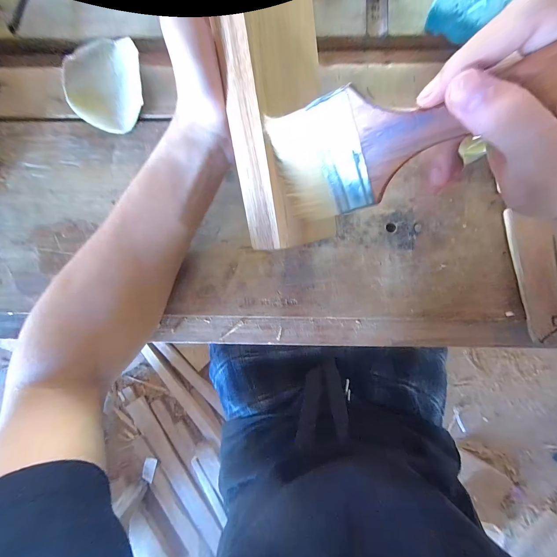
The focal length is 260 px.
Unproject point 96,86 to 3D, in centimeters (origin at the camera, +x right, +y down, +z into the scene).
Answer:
(-18.7, -19.7, 26.7)

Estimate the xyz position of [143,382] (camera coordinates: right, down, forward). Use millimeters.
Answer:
(-607, 465, 1167)

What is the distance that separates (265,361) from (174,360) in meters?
0.854

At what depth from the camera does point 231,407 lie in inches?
16.78

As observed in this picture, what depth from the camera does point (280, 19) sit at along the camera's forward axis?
17.9cm

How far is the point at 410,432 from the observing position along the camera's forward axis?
39.2 centimetres

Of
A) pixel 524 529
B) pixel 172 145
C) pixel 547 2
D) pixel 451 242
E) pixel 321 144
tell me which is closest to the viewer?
pixel 547 2

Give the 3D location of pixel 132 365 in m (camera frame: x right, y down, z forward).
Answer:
(-0.654, 0.392, 1.167)

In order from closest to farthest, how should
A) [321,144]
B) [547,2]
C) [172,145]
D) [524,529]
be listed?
[547,2] → [321,144] → [172,145] → [524,529]

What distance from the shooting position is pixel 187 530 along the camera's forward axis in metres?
1.096

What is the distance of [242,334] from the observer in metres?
0.282

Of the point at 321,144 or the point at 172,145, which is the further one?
the point at 172,145

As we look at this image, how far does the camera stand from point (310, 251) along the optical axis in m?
0.265

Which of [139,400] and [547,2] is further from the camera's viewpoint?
[139,400]

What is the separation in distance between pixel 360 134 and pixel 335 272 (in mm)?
134

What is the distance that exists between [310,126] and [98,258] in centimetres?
18.6

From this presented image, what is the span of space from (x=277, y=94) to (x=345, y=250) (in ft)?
0.481

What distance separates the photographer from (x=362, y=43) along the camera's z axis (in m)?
0.280

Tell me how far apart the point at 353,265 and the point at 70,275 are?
0.811ft

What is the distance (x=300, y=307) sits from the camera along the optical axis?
0.264m

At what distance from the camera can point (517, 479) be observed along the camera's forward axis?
1.107 metres

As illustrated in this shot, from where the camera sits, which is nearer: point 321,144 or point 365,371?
point 321,144

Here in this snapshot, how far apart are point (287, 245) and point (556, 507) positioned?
1.794 meters
